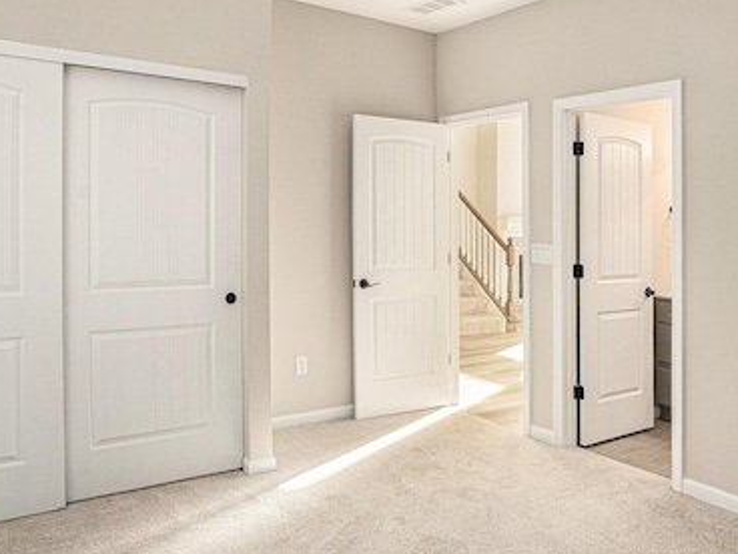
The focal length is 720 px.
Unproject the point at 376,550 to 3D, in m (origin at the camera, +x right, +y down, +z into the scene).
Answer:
(0.04, 1.10, 3.01)

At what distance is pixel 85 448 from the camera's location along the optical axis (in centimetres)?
355

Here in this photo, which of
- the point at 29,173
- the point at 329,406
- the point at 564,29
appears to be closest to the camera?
the point at 29,173

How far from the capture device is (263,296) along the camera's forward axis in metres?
3.88

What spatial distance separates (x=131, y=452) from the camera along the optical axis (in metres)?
3.66

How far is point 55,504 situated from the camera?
344cm

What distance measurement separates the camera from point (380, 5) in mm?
4555

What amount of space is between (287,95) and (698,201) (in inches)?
102

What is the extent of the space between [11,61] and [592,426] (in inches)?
144

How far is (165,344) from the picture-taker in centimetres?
370

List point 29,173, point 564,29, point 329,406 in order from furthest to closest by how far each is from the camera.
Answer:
point 329,406 → point 564,29 → point 29,173

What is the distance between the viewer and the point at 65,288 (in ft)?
11.2

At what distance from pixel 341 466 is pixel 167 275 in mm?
1383

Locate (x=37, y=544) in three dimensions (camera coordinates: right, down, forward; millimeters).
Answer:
(-1333, 1072, 3111)

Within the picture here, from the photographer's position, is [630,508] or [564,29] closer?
[630,508]

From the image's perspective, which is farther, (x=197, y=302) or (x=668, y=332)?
(x=668, y=332)

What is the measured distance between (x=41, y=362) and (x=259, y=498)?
1.18 metres

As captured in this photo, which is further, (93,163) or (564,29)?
(564,29)

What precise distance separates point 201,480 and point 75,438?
2.15 feet

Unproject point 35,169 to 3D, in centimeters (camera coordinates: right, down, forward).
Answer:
(-147, -48, 327)

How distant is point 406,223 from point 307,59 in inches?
50.9

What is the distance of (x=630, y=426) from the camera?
4.59 metres

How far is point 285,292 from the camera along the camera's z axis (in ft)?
15.5
